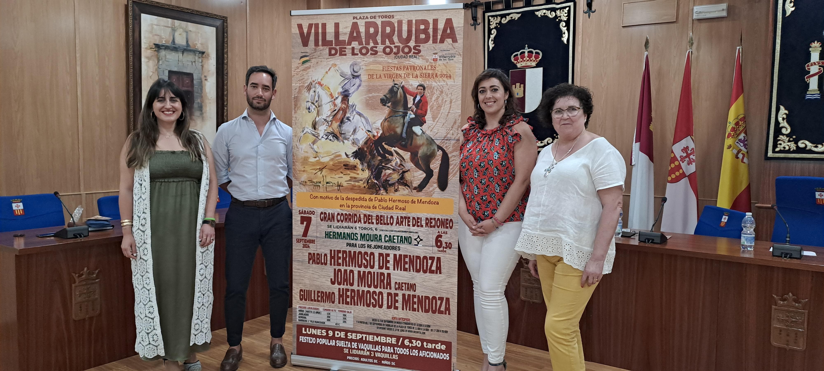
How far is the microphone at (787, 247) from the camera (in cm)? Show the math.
Edges: (777, 206), (775, 256)
Actual size parallel to the image plane ≈ 23.7 cm
Apparent size = √((777 - 775)² + (256 - 206)²) = 50 px
Focal length ≈ 500 px
Depth = focal length × actual size / apparent size = 500 × 23.7 / 50 = 237.0 cm
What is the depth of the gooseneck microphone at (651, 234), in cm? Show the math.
Edges: (663, 197), (664, 242)
Actual size parallel to the image plane ≈ 25.0 cm
Apparent size = √((664 - 663)² + (242 - 197)²) = 45 px
Depth = focal length × actual size / apparent size = 500 × 25.0 / 45 = 277.8 cm
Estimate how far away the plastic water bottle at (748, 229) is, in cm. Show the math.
Edges: (749, 212), (747, 250)
Actual size parallel to the image plane ≈ 19.6 cm
Apparent size = √((749 - 747)² + (250 - 212)²) = 38 px
Depth = focal length × actual size / apparent size = 500 × 19.6 / 38 = 257.9 cm
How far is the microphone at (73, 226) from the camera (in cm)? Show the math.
Edges: (56, 191), (56, 237)
Actual size parallel to the image plane ≈ 24.3 cm
Apparent size = 237 - 191 = 46 px
Depth = focal length × actual size / apparent size = 500 × 24.3 / 46 = 264.1 cm
